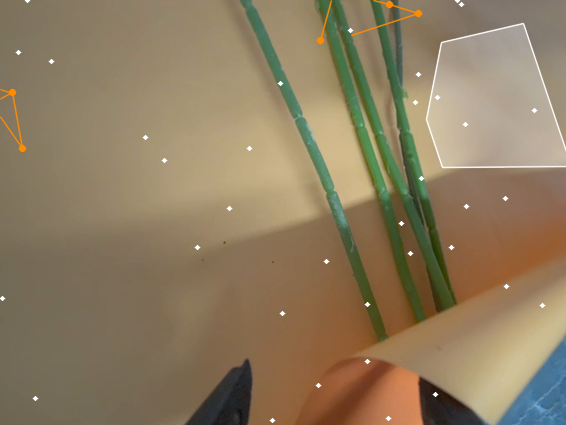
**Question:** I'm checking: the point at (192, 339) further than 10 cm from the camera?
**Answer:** yes

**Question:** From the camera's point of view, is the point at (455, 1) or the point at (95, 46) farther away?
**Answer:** the point at (455, 1)

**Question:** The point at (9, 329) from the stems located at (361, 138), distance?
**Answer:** 17.0 cm

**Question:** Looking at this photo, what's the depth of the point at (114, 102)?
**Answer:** 14.1 cm

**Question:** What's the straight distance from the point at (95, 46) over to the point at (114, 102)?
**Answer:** 2.4 cm

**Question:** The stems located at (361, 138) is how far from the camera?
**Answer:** 15.5 cm

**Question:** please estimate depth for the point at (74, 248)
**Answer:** 13.3 cm

